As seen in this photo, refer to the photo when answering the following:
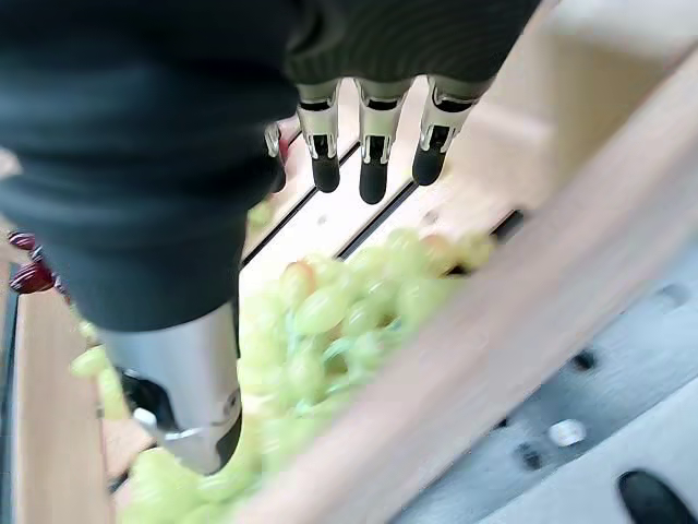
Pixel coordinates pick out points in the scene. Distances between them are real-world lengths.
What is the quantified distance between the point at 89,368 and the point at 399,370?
243 millimetres

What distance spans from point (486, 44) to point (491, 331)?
7.4 centimetres

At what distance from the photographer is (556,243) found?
0.101 m

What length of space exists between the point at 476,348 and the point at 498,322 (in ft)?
0.034

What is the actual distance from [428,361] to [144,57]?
10.1cm

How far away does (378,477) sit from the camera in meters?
0.112

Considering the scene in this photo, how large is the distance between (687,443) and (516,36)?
15.6cm

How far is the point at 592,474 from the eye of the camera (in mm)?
139

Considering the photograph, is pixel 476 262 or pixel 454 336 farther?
pixel 476 262

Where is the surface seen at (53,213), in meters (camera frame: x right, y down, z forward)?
(-0.038, -0.009, 0.047)

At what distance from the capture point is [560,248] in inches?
3.96

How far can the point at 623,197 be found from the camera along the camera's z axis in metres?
0.097

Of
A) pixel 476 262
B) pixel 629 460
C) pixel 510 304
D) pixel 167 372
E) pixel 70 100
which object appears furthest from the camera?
pixel 476 262

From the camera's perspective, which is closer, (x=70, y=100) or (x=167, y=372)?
(x=70, y=100)

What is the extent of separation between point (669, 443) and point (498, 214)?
13.2cm

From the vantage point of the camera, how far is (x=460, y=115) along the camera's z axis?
12.3 cm

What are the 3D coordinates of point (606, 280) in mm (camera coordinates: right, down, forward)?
(88, 0, 110)

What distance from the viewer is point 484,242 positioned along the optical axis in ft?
0.637

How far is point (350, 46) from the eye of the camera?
0.060 metres

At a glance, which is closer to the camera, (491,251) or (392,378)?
(392,378)

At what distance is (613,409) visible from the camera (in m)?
0.141

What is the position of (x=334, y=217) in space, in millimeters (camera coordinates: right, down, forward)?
(1, -50, 279)

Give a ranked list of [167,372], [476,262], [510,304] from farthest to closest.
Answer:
1. [476,262]
2. [510,304]
3. [167,372]
